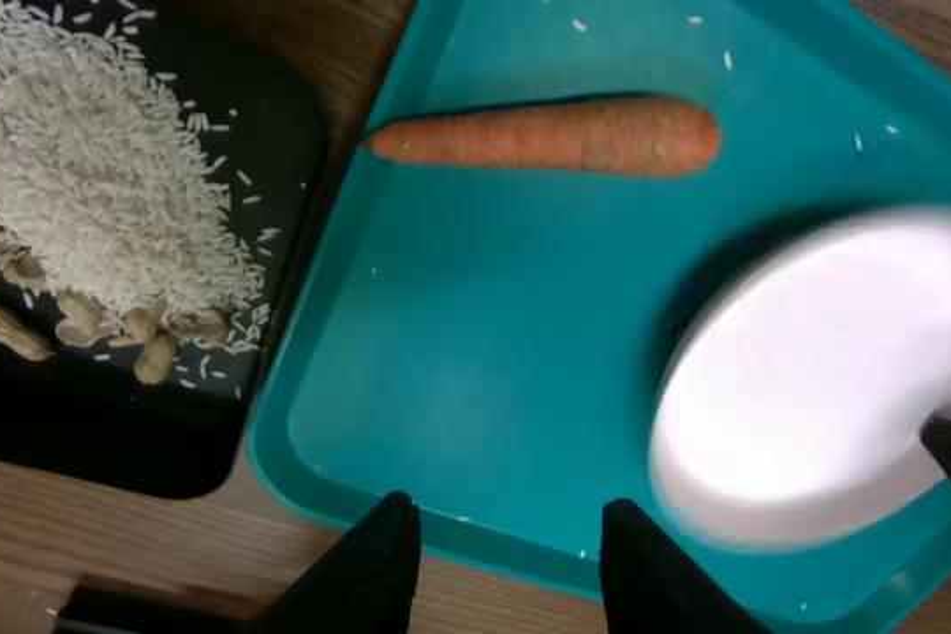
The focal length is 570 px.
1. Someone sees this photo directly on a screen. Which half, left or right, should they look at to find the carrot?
Right.
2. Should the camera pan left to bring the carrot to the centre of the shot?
No.
